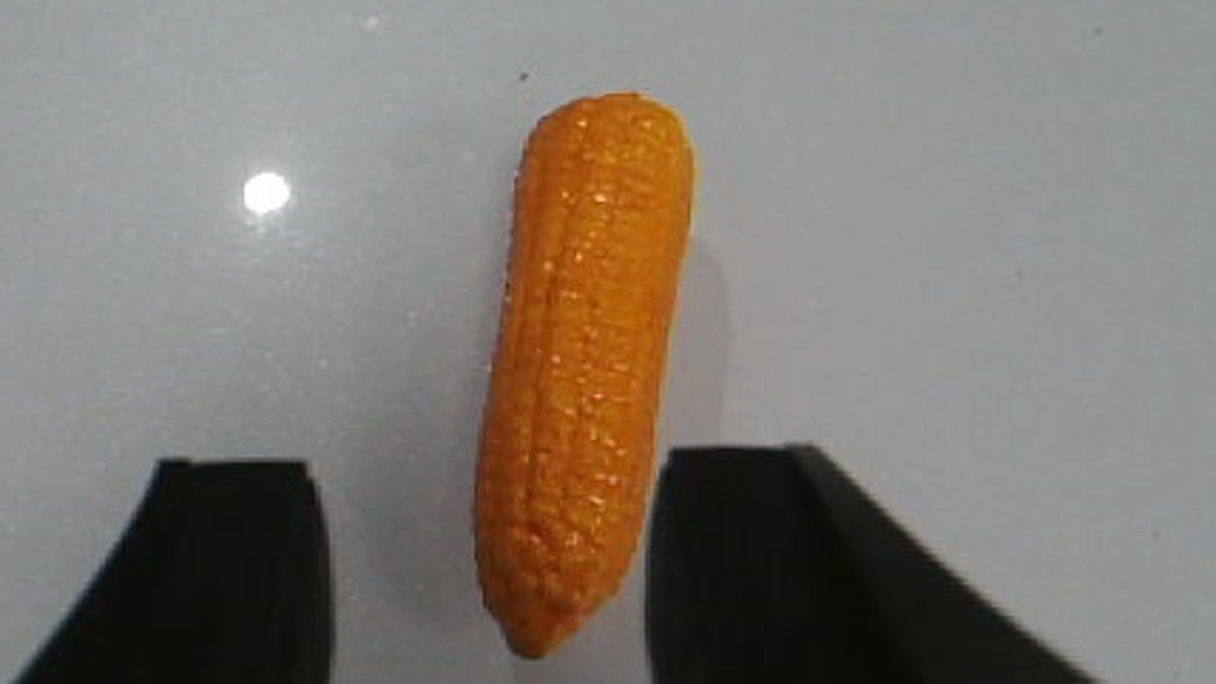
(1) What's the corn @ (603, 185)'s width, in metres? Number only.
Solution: 0.037
